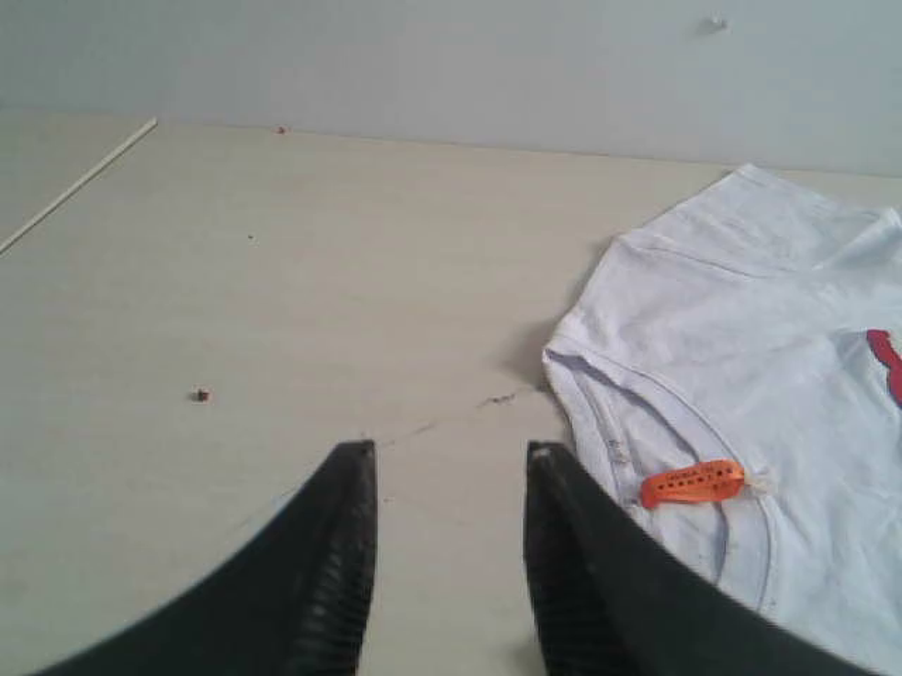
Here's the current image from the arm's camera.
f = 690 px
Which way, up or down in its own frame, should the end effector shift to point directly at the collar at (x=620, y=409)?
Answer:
Move the gripper down.
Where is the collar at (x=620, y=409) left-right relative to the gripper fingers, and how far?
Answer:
Just about 9.2 cm to the right.
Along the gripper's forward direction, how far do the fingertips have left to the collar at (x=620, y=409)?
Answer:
It's 23.4 cm.
